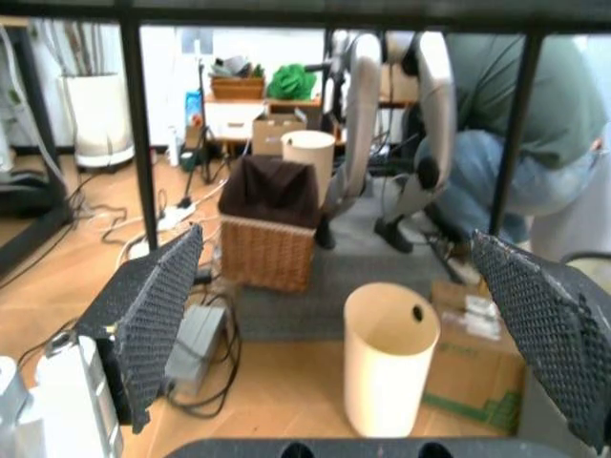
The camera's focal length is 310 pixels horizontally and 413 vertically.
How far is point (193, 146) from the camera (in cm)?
236.1
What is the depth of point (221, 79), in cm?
221.9
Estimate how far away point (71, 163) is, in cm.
239.1
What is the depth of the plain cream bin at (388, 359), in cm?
73.4
